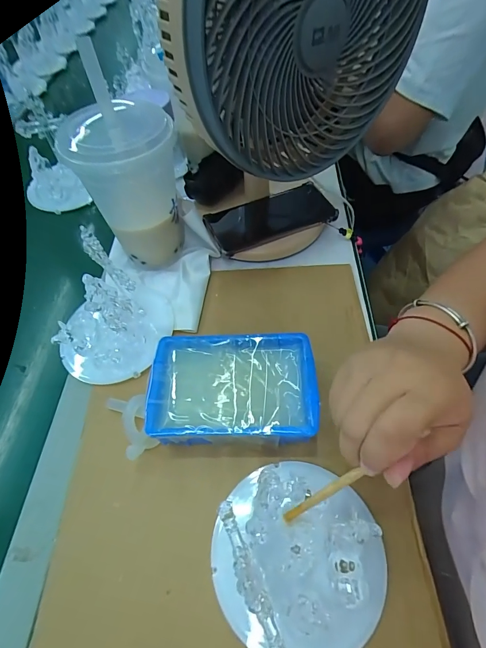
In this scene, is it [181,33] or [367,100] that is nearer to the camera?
[181,33]

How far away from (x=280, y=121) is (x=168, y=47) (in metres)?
0.102

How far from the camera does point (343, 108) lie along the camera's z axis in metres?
0.321

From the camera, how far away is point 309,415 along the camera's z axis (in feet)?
0.927

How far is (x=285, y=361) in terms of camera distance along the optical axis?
12.64 inches

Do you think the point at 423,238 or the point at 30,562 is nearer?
the point at 30,562

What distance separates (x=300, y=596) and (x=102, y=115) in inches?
17.34

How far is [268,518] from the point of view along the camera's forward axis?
0.883 ft

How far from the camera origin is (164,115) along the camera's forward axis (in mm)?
350

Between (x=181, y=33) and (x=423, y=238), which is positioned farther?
(x=423, y=238)

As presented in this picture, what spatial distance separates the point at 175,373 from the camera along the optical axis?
1.023 ft

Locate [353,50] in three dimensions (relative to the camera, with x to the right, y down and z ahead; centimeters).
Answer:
(9.3, -23.0, 28.8)

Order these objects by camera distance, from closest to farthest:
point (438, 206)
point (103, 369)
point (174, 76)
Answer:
1. point (174, 76)
2. point (103, 369)
3. point (438, 206)

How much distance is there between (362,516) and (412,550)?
0.140 feet

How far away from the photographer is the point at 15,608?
0.266 m

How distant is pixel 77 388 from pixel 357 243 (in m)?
0.386

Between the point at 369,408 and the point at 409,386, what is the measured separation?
0.025m

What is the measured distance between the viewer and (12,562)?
28.2 centimetres

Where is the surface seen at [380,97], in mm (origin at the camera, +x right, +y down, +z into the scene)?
(134, -219, 332)

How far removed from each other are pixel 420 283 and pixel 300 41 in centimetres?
58.1

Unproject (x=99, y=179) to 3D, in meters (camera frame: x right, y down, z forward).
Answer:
(-0.137, -0.138, 0.328)

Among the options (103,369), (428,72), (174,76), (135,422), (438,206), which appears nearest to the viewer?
(174,76)

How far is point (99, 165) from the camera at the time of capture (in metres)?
0.311
